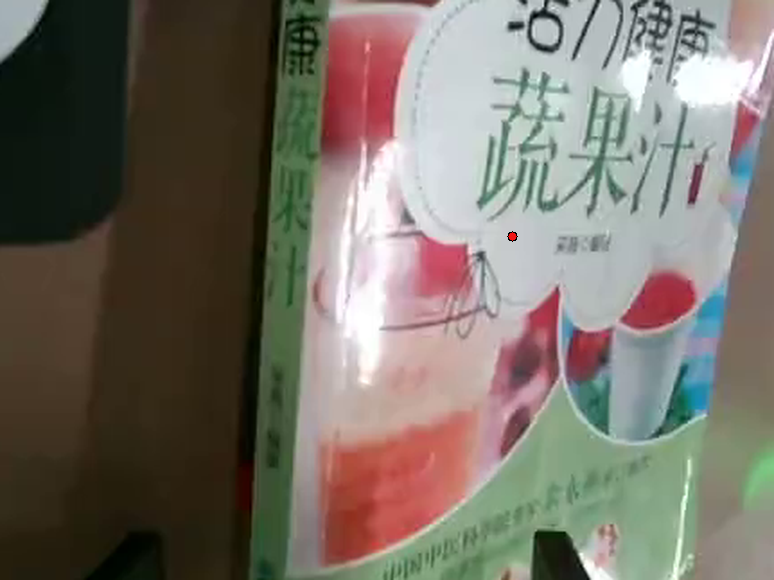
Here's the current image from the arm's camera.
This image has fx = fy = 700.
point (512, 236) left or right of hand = right
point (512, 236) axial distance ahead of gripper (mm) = 8
